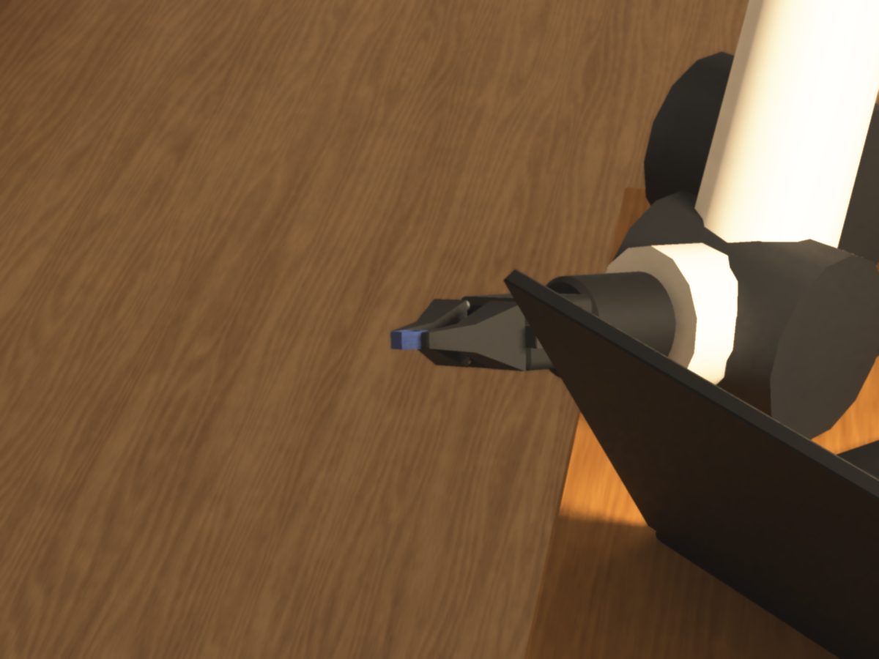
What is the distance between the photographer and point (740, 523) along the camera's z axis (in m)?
1.297

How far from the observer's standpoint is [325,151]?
3952 millimetres

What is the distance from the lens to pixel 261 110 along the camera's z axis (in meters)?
4.081

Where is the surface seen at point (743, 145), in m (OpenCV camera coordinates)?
(0.159, -0.096, 1.504)

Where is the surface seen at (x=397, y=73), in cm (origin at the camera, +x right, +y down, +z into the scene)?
(-6.2, -37.8, 424.1)

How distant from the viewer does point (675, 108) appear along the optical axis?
5.195ft

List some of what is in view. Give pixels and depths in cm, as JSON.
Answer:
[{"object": "nut", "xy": [406, 339], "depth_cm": 138.4}]

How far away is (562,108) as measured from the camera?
4148mm

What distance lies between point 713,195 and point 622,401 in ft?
0.804

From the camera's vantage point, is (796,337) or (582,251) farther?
(582,251)

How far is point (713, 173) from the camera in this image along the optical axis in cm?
151.6

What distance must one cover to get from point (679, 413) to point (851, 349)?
0.967 feet

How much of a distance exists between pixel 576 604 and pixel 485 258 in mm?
2302

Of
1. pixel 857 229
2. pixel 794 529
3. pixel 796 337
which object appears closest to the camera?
pixel 794 529

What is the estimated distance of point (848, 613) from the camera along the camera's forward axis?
1.273 metres

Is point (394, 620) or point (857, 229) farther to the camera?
point (394, 620)

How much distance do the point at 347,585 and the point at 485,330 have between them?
155.1 cm

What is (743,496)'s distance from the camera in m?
1.262
